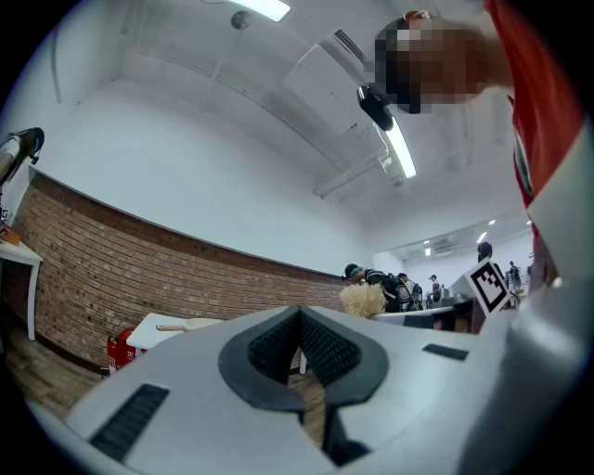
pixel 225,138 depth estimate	1.54 metres
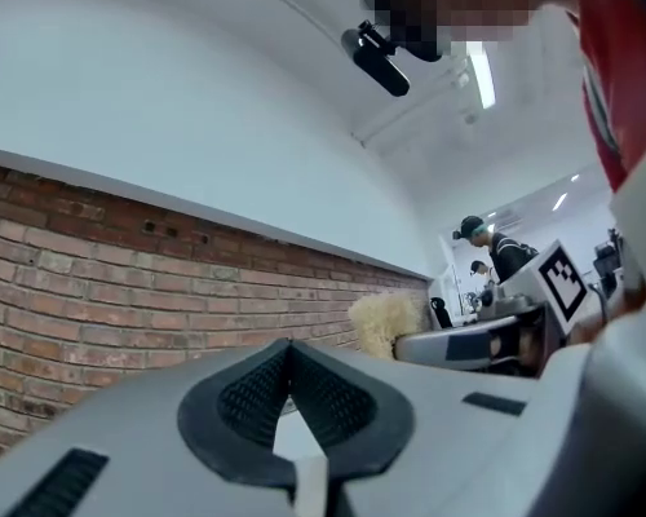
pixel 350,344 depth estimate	1.15 metres
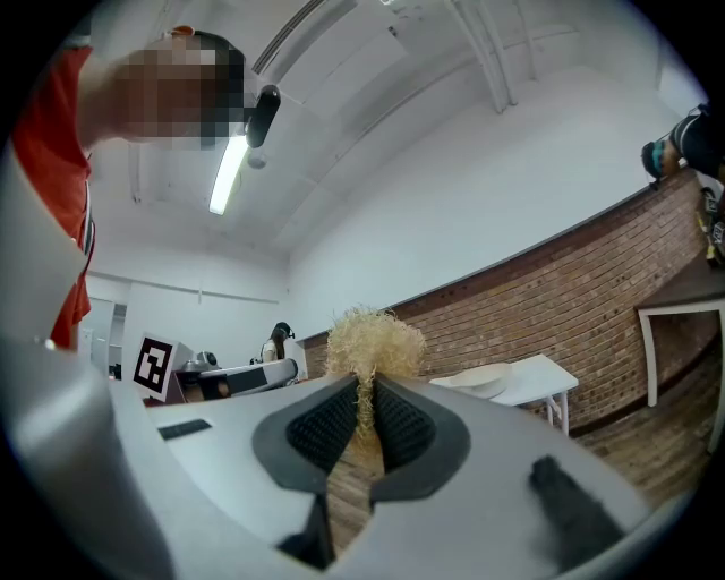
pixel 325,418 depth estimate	0.07 metres
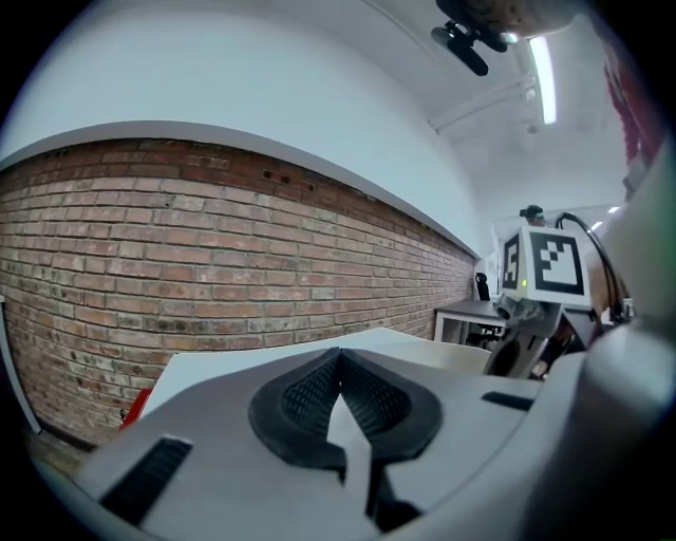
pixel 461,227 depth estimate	1.54 metres
